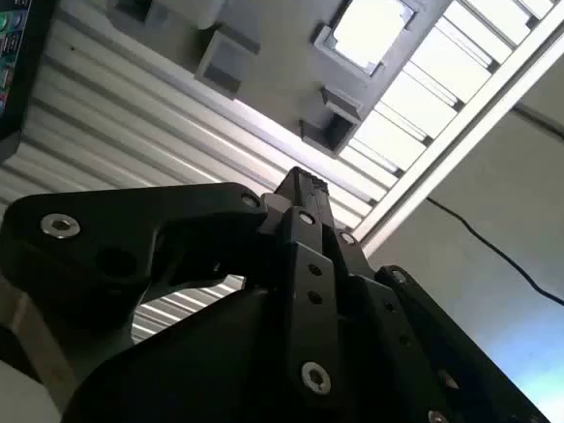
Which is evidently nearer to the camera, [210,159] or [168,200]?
[168,200]

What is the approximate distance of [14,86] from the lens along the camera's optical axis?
0.988 feet

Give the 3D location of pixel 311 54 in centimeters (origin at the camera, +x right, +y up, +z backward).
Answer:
(2.4, 12.5, -30.2)

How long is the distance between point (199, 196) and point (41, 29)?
27.6 centimetres

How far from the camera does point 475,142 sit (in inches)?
13.67

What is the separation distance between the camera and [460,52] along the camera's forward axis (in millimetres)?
307

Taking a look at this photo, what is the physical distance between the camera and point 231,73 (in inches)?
12.27

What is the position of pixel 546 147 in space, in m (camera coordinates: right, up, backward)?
(0.874, 0.211, -1.231)

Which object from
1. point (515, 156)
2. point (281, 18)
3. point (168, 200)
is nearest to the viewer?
point (168, 200)

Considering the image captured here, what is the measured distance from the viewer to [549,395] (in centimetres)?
200.1

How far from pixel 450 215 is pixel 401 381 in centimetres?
144.0

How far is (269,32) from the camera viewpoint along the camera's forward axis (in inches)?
11.56

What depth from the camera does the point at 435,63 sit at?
0.312 m

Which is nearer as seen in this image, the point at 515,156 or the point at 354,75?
the point at 354,75

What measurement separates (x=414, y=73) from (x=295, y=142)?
11.8 centimetres

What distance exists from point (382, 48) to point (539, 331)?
1931 mm

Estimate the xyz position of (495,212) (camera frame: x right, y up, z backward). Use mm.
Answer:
(781, -4, -1373)

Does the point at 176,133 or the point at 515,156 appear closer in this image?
the point at 176,133

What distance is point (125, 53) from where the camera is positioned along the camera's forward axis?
1.013 feet

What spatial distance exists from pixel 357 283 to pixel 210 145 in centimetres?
28.0

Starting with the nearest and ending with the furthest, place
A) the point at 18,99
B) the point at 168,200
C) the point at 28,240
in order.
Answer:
the point at 28,240
the point at 168,200
the point at 18,99

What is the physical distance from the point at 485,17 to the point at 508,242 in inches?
54.39

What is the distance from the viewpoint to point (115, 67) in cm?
31.4
